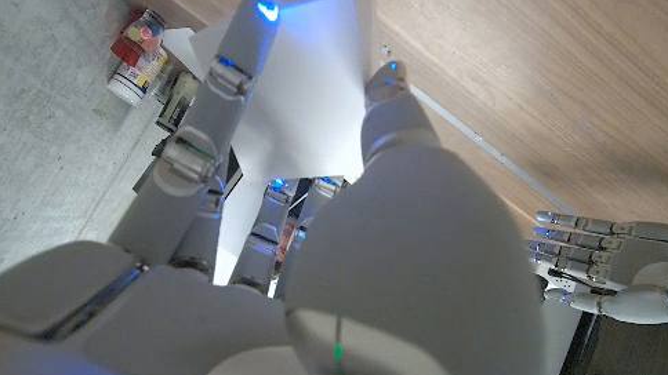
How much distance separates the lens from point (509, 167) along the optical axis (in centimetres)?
60.0

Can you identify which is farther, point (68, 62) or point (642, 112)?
point (68, 62)

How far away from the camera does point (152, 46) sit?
0.873m

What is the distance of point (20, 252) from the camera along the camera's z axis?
3.170 ft

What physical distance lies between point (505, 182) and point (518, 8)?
36.7 centimetres

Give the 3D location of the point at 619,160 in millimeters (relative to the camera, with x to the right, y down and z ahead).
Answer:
(385, -31, 467)

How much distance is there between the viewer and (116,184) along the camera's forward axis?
148.7 centimetres

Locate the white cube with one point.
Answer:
[308,86]

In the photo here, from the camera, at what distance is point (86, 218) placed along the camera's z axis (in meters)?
1.349

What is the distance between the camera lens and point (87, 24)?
785 millimetres

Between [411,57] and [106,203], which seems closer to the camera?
[411,57]

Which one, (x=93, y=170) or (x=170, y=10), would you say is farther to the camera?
(x=93, y=170)

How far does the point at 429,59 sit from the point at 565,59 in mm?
154

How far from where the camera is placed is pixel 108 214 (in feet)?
5.219

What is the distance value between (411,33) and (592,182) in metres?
0.364

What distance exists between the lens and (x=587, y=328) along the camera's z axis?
1835 mm

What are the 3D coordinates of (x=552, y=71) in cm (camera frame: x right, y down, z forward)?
(25.3, -12.4, 39.9)

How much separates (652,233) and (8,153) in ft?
4.251
